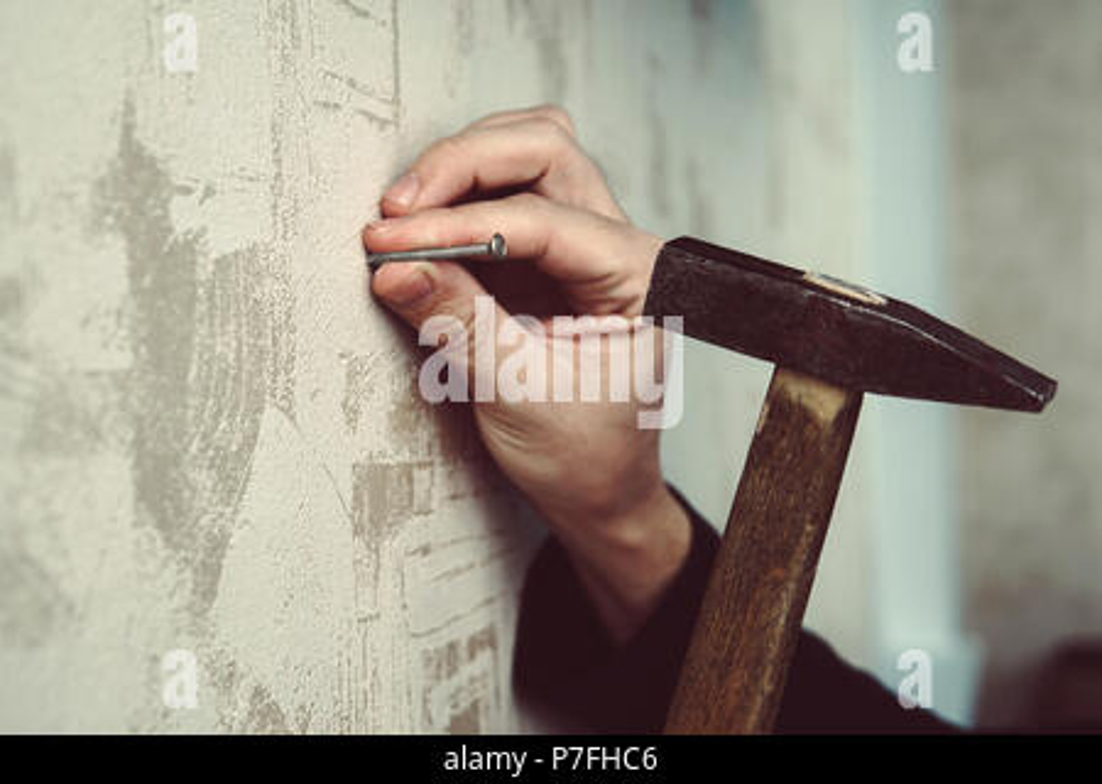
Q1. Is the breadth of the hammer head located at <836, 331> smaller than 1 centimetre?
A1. No.

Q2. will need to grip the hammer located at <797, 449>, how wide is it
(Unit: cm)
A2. About 11.3 centimetres.

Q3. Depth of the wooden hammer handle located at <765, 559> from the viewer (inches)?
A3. About 16.7 inches.

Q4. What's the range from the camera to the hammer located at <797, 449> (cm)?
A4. About 42.4 centimetres.

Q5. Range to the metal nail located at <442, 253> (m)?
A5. About 0.429 metres.

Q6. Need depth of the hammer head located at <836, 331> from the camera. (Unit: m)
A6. About 0.417 metres.

